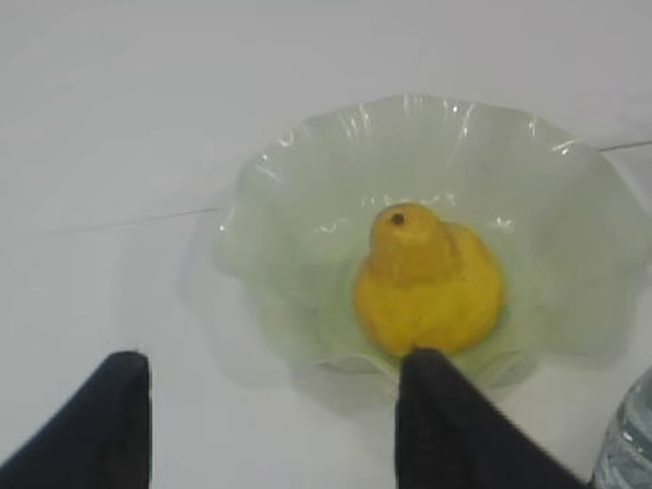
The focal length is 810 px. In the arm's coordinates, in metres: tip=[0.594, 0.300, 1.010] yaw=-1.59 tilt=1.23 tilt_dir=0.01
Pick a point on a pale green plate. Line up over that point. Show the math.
Pale green plate: pixel (571, 236)
Going straight down, the gripper lands: below the picture
Offset right in the picture ≈ 0.151 m
Offset up in the picture ≈ 0.250 m
Picture right, in the arm's axes = (cos(yaw), sin(yaw)) = (cos(-1.59), sin(-1.59)) = (-0.019, -1.000)
Picture up, in the arm's axes = (-sin(yaw), cos(yaw)) = (1.000, -0.019)
Move = offset right × picture right + offset up × picture up = 0.151 × (-0.019, -1.000) + 0.250 × (1.000, -0.019) = (0.247, -0.156) m
Target = tip + move = (0.594, 0.300) + (0.247, -0.156) = (0.841, 0.144) m
Distance to move = √(0.247² + (-0.156)²) = 0.292 m
Lined up already (within 0.02 m)? 0.292 ≥ 0.02, so no
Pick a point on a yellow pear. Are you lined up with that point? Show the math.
Yellow pear: pixel (427, 290)
Going straight down, the gripper lands: below the picture
Offset right in the picture ≈ 0.063 m
Offset up in the picture ≈ 0.190 m
Picture right, in the arm's axes = (cos(yaw), sin(yaw)) = (cos(-1.59), sin(-1.59)) = (-0.019, -1.000)
Picture up, in the arm's axes = (-sin(yaw), cos(yaw)) = (1.000, -0.019)
Move = offset right × picture right + offset up × picture up = 0.063 × (-0.019, -1.000) + 0.190 × (1.000, -0.019) = (0.189, -0.067) m
Target = tip + move = (0.594, 0.300) + (0.189, -0.067) = (0.783, 0.233) m
Distance to move = √(0.189² + (-0.067)²) = 0.201 m
Lined up (within 0.02 m)? 0.201 ≥ 0.02, so no
